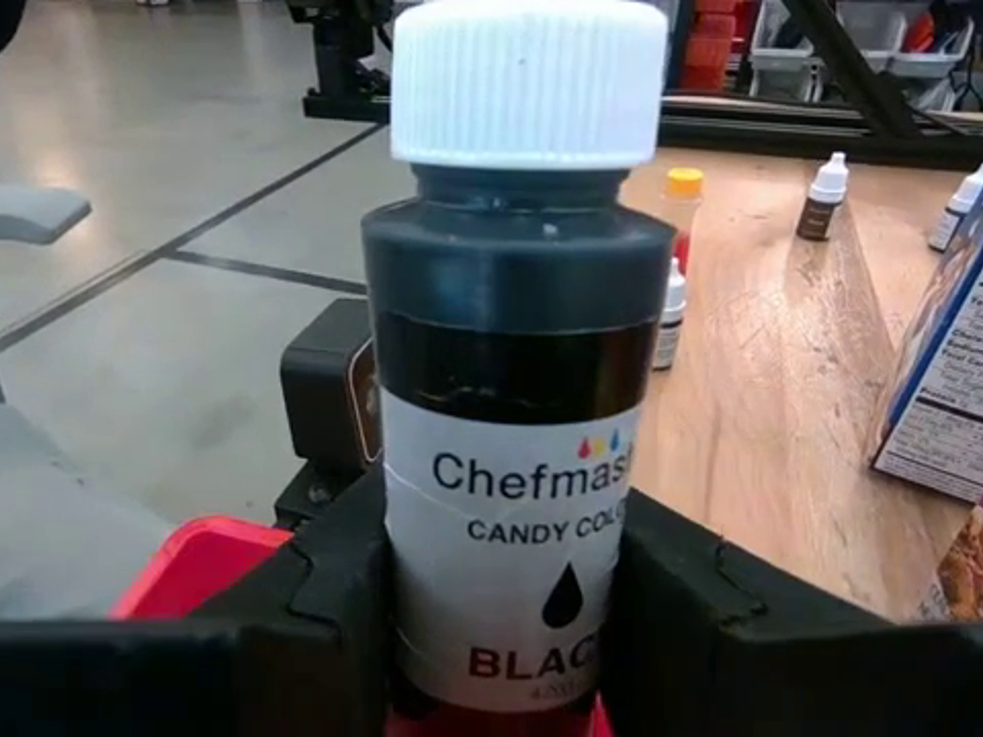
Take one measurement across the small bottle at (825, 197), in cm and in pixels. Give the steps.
Physical size ≈ 5.0 cm
Opposite edges: (810, 238), (841, 154)
Apparent size = sqrt((841 - 810)^2 + (238 - 154)^2) = 90 px
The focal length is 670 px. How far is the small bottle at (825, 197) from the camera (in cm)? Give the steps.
Depth = focal length * physical size / apparent size = 670 * 5.0 / 90 = 37.2 cm
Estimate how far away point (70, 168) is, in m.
3.146
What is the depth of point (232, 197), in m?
2.775
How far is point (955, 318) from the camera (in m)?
0.194
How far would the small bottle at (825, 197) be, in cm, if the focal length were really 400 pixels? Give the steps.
Depth = focal length * physical size / apparent size = 400 * 5.0 / 90 = 22.2 cm
